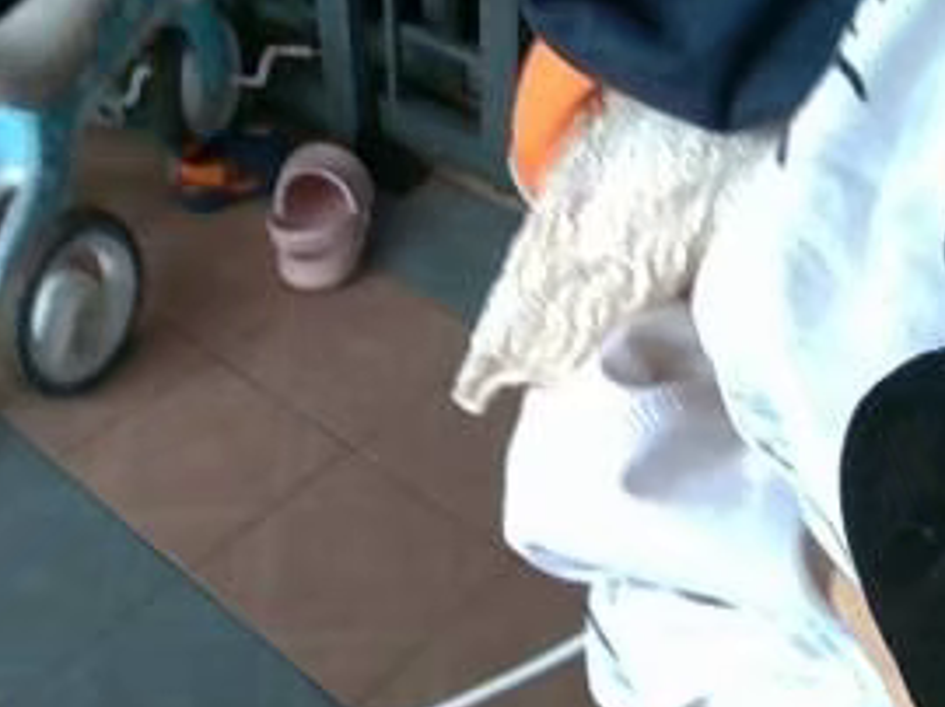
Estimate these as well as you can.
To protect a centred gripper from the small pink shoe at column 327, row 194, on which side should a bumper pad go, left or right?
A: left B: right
A: left
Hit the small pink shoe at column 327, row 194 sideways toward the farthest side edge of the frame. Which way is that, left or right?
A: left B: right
B: right
